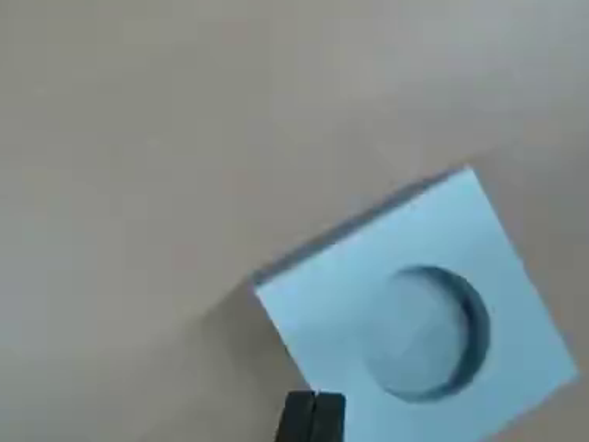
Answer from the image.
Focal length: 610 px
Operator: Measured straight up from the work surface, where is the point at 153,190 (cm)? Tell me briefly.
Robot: The point at 153,190 is 0.0 cm above the work surface.
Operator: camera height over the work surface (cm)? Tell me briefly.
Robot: The lens's height over the work surface is 28.5 cm.
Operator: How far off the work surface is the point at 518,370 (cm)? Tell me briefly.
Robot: Measured up from the work surface, the point at 518,370 is at 7.9 cm.
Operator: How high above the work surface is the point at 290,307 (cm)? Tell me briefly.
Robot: Relative to the work surface, the height of the point at 290,307 is 7.8 cm.
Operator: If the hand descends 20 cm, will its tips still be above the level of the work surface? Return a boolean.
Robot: false
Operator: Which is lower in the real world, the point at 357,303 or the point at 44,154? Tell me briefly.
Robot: Of the point at 357,303 and the point at 44,154, the point at 44,154 is lower.
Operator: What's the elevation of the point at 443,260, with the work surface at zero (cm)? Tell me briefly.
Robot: Relative to the work surface, the height of the point at 443,260 is 7.9 cm.
